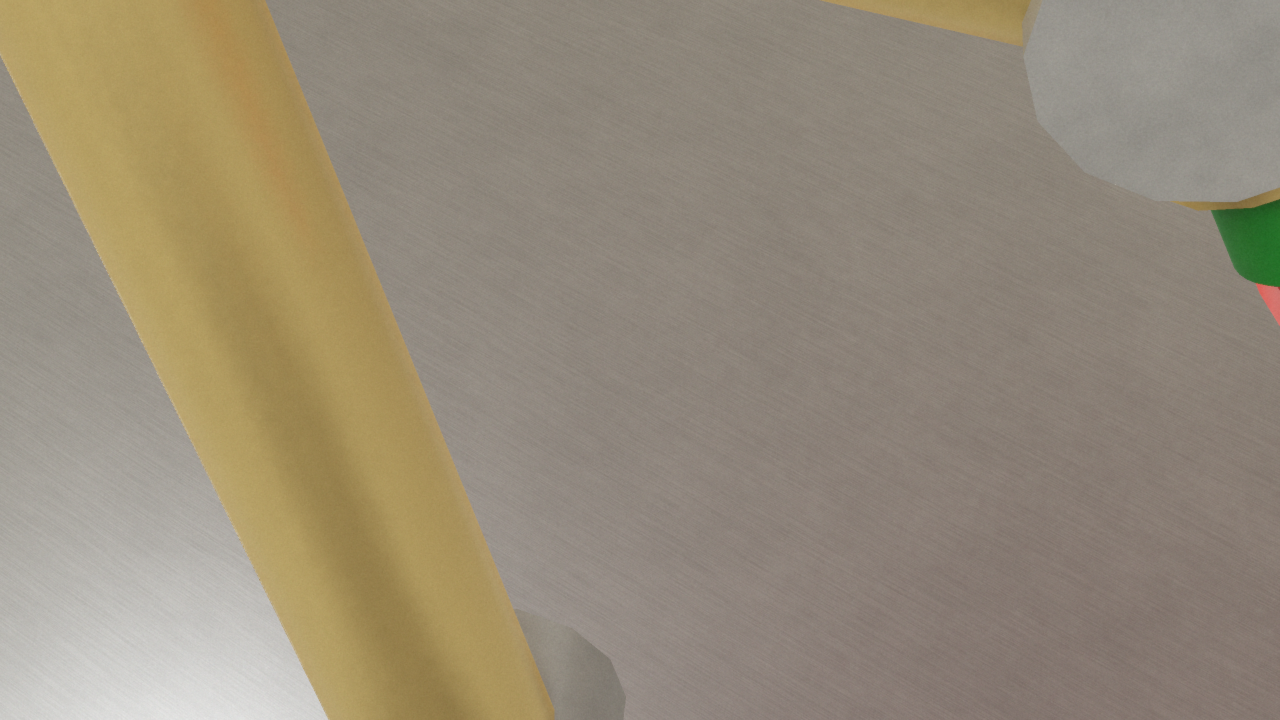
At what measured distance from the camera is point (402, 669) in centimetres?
96.7

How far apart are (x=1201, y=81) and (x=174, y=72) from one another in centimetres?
30.5

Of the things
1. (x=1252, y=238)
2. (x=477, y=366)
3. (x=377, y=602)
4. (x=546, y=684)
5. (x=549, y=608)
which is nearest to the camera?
(x=1252, y=238)

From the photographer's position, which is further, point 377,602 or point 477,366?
point 477,366

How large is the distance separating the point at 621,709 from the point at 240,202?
35.7 cm

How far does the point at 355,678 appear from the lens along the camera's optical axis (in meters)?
0.971

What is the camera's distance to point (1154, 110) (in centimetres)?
77.3

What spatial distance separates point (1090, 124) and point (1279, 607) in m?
0.552

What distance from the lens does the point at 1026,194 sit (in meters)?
1.509

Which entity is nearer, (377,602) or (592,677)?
(377,602)

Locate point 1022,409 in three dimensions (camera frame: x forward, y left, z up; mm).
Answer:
(1377, -200, -26)

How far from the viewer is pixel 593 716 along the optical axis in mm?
1072

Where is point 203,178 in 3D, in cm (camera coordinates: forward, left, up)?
(82.1, 13.6, 5.7)

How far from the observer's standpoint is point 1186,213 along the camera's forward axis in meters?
1.491

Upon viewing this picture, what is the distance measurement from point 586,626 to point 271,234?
1.548 ft

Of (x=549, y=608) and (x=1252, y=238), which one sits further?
(x=549, y=608)

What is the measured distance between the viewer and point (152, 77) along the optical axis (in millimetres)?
796

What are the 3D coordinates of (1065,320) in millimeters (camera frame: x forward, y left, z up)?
(1427, -230, 21)

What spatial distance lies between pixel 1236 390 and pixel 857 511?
0.219 metres

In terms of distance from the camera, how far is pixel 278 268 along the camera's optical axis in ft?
2.794

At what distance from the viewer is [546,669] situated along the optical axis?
106.8 cm

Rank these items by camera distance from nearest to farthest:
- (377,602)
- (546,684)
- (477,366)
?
1. (377,602)
2. (546,684)
3. (477,366)

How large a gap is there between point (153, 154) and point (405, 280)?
0.662 m
